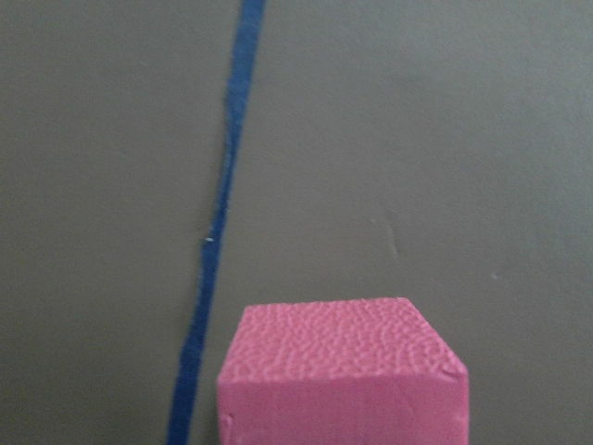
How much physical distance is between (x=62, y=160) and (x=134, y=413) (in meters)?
0.118

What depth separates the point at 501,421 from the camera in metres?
0.195

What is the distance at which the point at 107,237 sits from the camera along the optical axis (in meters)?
0.193

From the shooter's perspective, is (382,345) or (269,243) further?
(269,243)

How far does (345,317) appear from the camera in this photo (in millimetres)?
146

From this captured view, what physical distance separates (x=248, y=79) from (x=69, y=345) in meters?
0.144

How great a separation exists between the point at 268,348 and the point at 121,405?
112mm

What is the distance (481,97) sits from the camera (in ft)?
0.625

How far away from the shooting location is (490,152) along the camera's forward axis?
0.625 ft

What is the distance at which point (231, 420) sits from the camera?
10.3 cm

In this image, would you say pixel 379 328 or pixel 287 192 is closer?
pixel 379 328

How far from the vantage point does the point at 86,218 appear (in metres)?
0.193

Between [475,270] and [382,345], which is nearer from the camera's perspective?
[382,345]

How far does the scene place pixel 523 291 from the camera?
7.55 inches

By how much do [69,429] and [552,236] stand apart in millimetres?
235

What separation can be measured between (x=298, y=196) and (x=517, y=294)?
10.7 cm

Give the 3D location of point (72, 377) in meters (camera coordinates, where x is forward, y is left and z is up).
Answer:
(0.194, 0.102, -0.071)

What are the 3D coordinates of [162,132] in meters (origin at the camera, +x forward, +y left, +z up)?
(0.192, 0.060, 0.040)

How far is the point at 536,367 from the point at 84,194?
219 millimetres

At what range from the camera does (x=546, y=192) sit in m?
0.191

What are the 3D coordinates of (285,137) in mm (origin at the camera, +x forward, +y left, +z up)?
(191, 5, 37)
